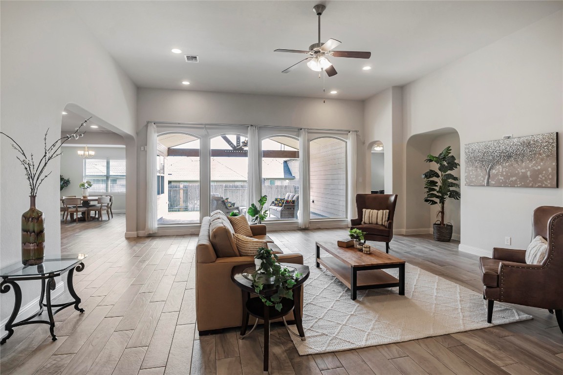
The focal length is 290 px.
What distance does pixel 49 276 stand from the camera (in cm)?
221

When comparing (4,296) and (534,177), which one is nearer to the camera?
(4,296)

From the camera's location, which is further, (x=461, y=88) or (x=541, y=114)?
(x=461, y=88)

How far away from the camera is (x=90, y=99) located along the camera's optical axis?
3.91 m

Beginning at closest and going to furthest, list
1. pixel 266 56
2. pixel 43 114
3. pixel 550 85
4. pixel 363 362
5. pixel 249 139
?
pixel 363 362, pixel 43 114, pixel 550 85, pixel 266 56, pixel 249 139

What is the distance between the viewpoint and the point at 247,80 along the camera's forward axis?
5.99 metres

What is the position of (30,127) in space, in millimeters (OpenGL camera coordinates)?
(-2367, 568, -2693)

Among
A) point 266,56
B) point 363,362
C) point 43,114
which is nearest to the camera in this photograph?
point 363,362

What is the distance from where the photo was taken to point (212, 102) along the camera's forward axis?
22.0 feet

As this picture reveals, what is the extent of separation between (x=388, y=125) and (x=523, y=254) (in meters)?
4.27

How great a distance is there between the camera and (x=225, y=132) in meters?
6.90

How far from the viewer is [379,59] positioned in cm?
500

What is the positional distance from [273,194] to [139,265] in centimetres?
389

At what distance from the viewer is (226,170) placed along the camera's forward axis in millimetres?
7090

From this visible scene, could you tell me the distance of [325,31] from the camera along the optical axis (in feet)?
13.4

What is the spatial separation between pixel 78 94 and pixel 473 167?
5.93 meters

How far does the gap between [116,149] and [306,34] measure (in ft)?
33.6

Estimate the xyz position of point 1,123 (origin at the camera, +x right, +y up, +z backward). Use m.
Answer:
(-2.29, 0.53, -2.34)

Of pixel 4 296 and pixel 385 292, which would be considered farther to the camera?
pixel 385 292

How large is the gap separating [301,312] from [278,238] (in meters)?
3.82

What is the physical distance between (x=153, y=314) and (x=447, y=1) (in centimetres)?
473

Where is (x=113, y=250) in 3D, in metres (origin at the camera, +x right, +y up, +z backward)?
(-3.04, -1.14, -5.19)

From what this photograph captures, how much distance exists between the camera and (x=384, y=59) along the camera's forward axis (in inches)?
198
